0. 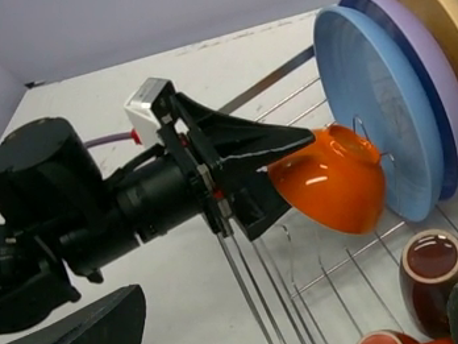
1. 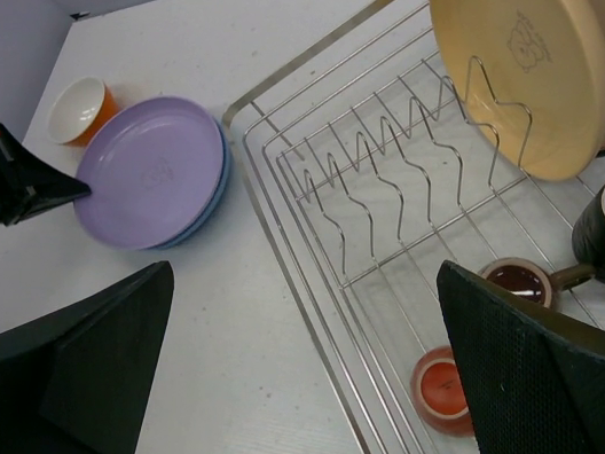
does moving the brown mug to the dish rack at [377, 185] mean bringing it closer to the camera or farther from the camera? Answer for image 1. Farther.
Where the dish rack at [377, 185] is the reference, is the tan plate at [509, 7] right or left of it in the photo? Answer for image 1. Right.
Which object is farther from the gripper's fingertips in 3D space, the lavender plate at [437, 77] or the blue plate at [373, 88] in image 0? The blue plate.
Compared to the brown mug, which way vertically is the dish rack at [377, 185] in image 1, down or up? Up.
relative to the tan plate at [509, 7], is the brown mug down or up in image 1 Down.
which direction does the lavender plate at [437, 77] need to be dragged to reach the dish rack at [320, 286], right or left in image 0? Left.
